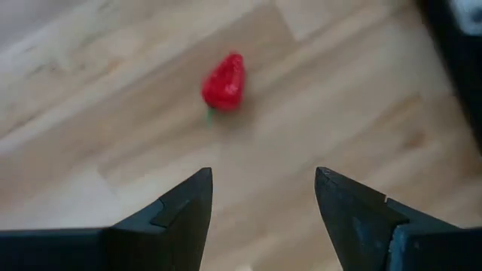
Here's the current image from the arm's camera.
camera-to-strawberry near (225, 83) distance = 6.2 inches
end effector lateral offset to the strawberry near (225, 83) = 0.9 inches to the left
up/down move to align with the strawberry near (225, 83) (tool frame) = 1.3 inches up
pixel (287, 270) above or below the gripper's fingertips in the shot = below
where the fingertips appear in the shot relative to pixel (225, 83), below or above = below
